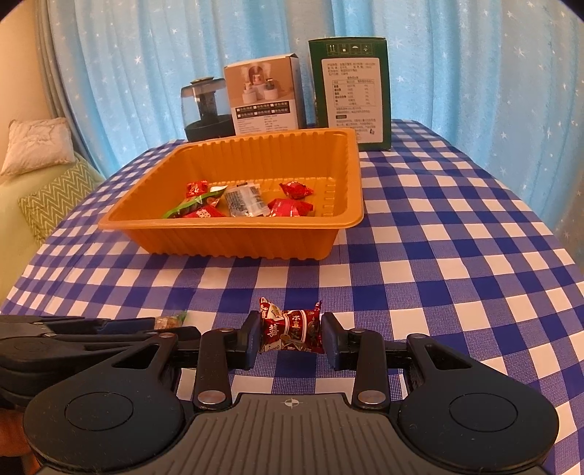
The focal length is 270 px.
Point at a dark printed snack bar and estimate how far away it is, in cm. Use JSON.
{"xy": [243, 201], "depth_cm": 30.3}
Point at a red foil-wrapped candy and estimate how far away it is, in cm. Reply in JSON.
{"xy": [292, 331], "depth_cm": 13.4}
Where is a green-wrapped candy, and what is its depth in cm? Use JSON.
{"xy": [190, 206], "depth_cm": 30.4}
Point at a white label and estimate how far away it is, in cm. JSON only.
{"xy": [350, 91], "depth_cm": 37.6}
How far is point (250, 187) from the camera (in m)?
0.330
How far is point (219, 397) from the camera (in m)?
0.057
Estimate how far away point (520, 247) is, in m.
0.221
